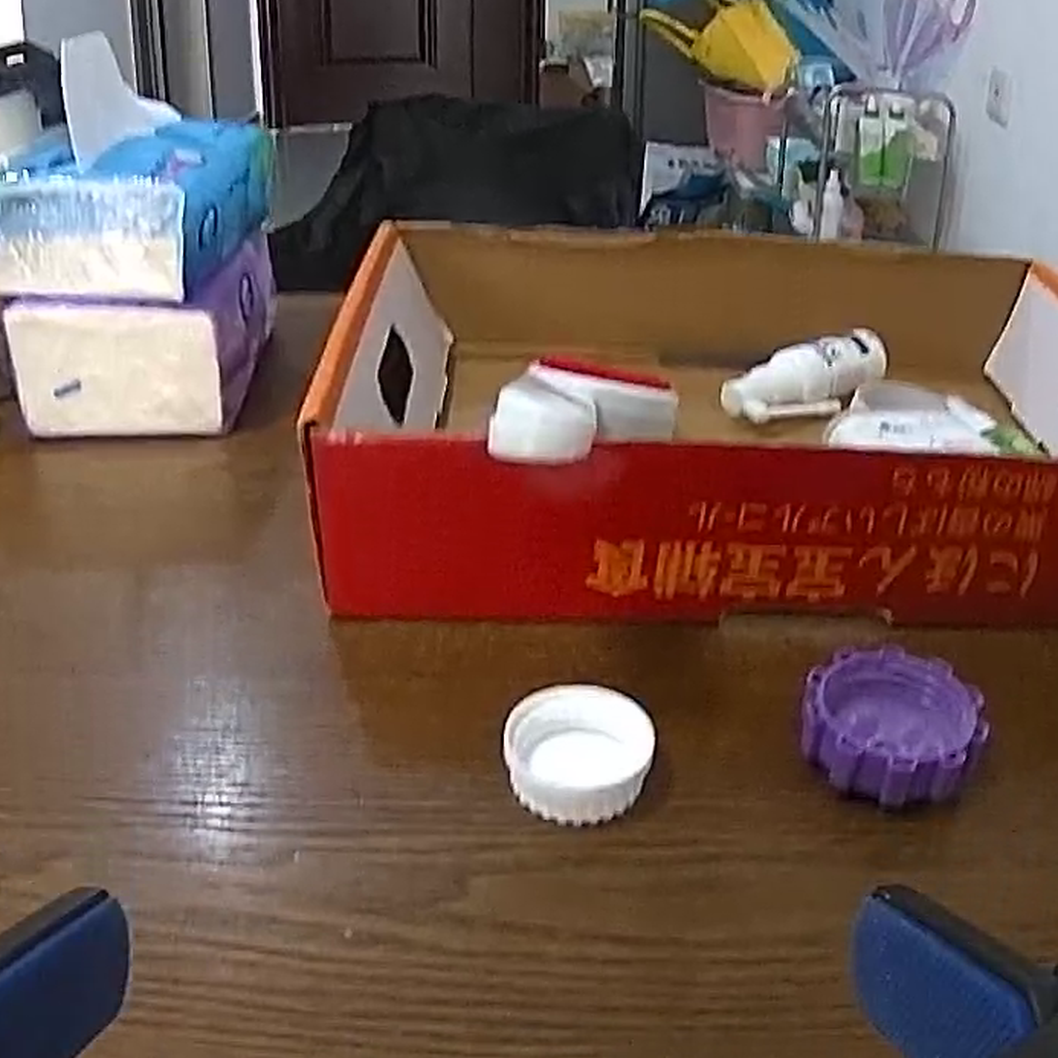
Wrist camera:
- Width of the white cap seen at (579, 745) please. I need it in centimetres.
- It measures about 4.0 cm.
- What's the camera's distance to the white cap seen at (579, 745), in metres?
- Close to 0.313 m.
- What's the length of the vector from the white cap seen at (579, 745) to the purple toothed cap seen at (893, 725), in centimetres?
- Looks like 9.3 cm.
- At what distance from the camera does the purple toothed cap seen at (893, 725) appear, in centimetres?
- It's 31.8 cm away.
